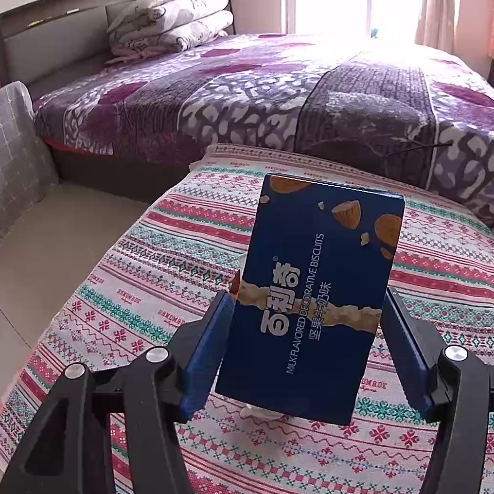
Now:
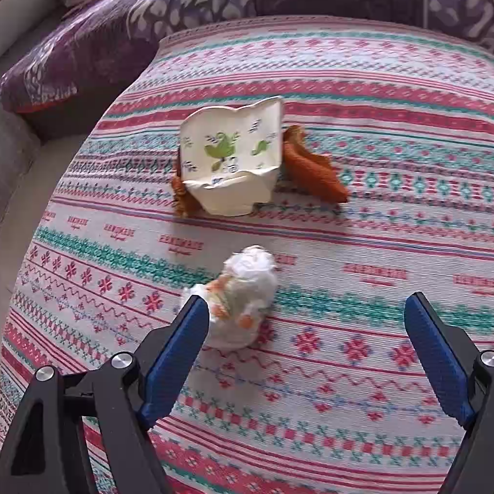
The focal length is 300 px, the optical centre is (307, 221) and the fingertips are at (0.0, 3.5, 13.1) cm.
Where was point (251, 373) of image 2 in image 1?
[276, 436]
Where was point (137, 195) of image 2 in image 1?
[191, 294]
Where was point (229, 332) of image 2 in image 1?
[264, 408]
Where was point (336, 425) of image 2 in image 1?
[331, 473]
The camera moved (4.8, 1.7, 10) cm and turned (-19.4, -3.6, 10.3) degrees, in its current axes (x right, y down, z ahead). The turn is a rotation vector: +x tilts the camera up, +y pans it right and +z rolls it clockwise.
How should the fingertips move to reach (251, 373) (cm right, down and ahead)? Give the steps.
Match in image 1: (276, 436)
Lens distortion: too large to triangulate
Estimated depth: about 15.9 cm
Right of the camera: about -3.3 cm
Down from the camera: about 8.9 cm
Offset = (right, down, depth) - fingertips = (-3.3, 8.9, 15.9) - (0.0, 3.5, 13.1) = (-3.3, 5.4, 2.8) cm
Would closing now pinch that exact spot? no
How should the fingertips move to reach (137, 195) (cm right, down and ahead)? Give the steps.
Match in image 1: (191, 294)
Lens distortion: too large to triangulate
Estimated depth: about 24.1 cm
Right of the camera: about -15.4 cm
Down from the camera: about -2.4 cm
Offset = (right, down, depth) - fingertips = (-15.4, -2.4, 24.1) - (0.0, 3.5, 13.1) = (-15.4, -5.9, 11.0) cm
Would closing now pinch that exact spot? no
